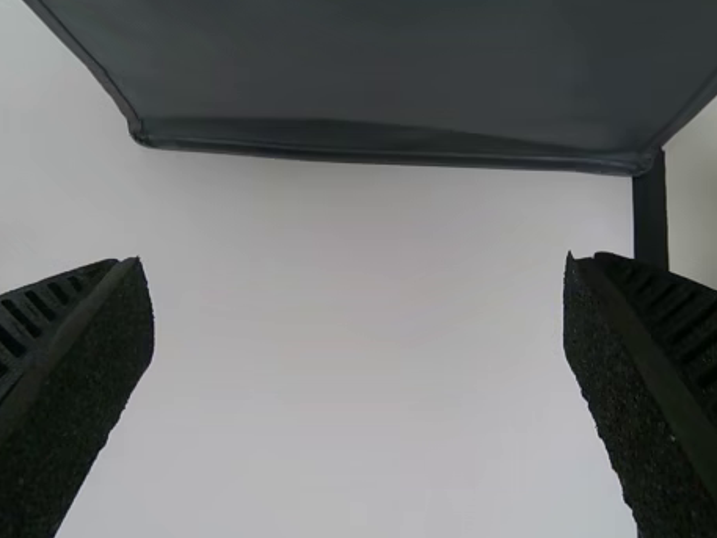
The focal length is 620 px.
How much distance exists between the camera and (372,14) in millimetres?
214

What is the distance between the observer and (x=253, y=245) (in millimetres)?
340

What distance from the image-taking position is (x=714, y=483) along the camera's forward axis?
0.207 ft

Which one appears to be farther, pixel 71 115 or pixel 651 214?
pixel 71 115

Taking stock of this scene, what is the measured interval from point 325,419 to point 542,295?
129 mm

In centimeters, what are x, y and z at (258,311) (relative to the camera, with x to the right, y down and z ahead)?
(-5.2, 2.2, 33.1)

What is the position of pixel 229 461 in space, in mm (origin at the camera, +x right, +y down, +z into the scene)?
(-63, 94, 313)

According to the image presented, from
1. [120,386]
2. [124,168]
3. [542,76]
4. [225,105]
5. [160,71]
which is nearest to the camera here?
[120,386]

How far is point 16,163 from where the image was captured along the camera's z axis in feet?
1.187

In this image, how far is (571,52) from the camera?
9.07 inches

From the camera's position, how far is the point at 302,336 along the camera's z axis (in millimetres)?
326

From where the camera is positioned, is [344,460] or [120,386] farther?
[344,460]

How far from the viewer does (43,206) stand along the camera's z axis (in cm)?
35.4

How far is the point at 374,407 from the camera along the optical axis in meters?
0.315

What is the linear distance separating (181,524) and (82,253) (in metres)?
0.151

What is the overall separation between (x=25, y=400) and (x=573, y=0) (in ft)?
0.642

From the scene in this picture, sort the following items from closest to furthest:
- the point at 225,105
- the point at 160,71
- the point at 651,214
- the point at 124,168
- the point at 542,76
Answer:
1. the point at 542,76
2. the point at 160,71
3. the point at 225,105
4. the point at 651,214
5. the point at 124,168

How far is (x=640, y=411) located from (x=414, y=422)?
0.238m

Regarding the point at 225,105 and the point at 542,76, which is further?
the point at 225,105

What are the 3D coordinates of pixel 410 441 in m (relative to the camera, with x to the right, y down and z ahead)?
(0.026, 0.085, 0.309)

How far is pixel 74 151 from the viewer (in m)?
0.361

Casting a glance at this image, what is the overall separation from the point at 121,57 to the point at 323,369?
6.95 inches
